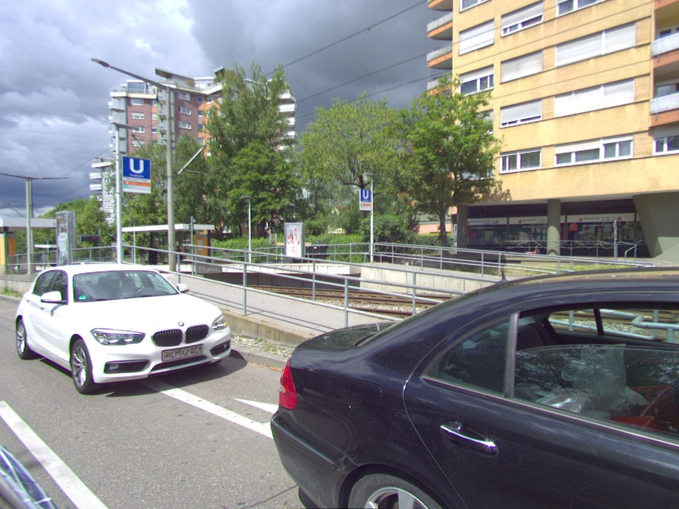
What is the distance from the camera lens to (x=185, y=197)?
57.0m

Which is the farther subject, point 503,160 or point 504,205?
point 504,205

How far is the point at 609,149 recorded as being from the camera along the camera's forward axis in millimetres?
22537

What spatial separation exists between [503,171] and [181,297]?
25.4 m

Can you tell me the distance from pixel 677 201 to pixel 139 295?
25.4m

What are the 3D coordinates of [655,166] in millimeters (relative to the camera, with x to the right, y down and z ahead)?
(15665, -4255, 20804)

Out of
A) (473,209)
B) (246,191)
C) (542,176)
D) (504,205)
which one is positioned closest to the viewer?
(542,176)

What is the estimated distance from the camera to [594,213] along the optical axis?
26182mm

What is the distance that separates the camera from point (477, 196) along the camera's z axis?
90.5 ft

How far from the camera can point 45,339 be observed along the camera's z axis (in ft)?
18.4

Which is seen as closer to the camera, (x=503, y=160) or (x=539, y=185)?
(x=539, y=185)

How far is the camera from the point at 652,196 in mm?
21968

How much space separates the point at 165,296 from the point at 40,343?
172 centimetres

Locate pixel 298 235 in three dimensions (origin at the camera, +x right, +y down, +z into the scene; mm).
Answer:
(-2217, -982, 22665)

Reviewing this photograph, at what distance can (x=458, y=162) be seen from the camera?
23.5m

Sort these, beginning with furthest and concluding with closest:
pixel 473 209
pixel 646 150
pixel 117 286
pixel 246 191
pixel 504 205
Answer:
pixel 246 191 → pixel 473 209 → pixel 504 205 → pixel 646 150 → pixel 117 286

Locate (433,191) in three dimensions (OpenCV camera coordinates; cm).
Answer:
(549, -360, 2457)

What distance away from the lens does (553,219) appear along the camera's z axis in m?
25.1

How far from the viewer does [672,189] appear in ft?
68.2

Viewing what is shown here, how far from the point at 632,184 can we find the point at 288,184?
122 ft

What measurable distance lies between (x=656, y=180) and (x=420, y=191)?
11665 millimetres

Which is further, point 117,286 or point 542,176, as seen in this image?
point 542,176

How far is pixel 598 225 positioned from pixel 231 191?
152ft
